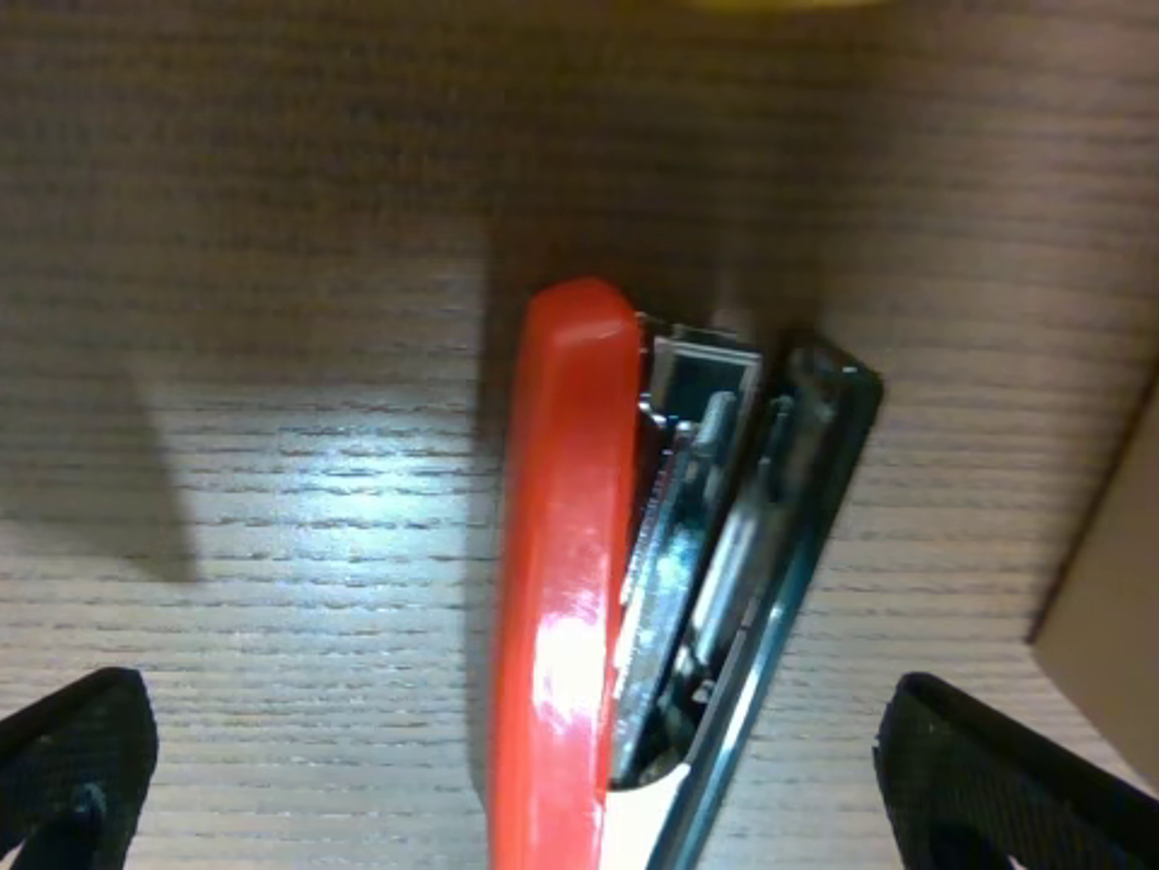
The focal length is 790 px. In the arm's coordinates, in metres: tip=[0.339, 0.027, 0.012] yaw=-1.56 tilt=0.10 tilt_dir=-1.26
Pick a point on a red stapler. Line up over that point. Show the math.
Red stapler: pixel (684, 448)
Where the gripper would land: (502, 714)
Error right in the picture: about 0.022 m
Error up in the picture: about 0.030 m
Picture right, in the arm's axes = (cos(yaw), sin(yaw)) = (cos(-1.56), sin(-1.56)) = (0.011, -1.000)
Picture up, in the arm's axes = (-sin(yaw), cos(yaw)) = (1.000, 0.011)
Move = error right * picture right + error up * picture up = 0.022 * (0.011, -1.000) + 0.030 * (1.000, 0.011) = (0.030, -0.022) m
Target = tip + move = (0.339, 0.027) + (0.030, -0.022) = (0.369, 0.005) m
Distance to move = sqrt(0.030^2 + (-0.022)^2) = 0.037 m
Already lined up (within 0.02 m)? 0.037 >= 0.02, so no
